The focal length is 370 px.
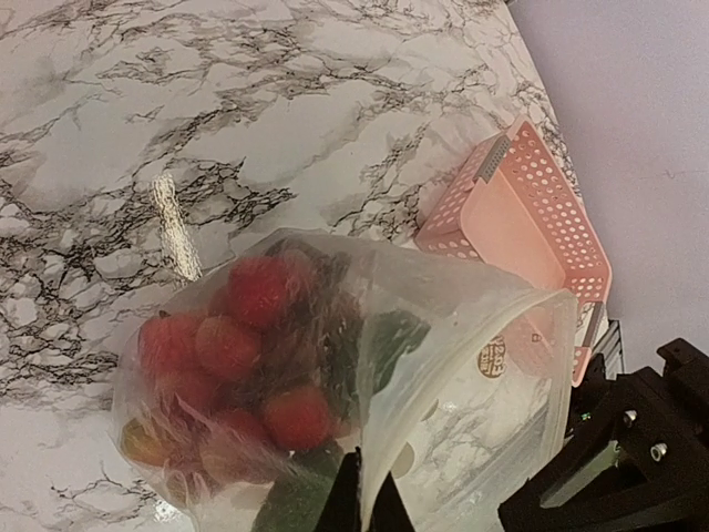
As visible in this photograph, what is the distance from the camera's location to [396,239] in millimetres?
384

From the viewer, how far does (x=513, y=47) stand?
56.2cm

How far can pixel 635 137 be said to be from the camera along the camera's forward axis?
522mm

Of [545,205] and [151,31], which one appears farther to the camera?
[545,205]

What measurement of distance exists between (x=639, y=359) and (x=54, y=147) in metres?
0.99

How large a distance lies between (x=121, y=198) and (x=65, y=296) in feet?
0.29

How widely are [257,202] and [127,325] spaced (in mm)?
151

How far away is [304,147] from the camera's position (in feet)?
1.11

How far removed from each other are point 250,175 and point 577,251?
463 millimetres

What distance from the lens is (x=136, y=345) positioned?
0.795 ft

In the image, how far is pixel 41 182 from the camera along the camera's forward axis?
0.22m

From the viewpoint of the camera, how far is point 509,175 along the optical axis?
48.0 centimetres

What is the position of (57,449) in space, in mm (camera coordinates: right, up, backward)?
(-242, -140, -206)

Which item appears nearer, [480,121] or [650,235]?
[480,121]

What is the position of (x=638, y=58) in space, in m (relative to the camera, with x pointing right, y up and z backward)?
(0.489, 0.379, -0.458)

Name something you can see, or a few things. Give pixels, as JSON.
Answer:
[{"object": "berries", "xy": [260, 388]}]

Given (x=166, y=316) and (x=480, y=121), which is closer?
(x=166, y=316)

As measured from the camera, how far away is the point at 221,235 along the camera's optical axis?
11.64 inches
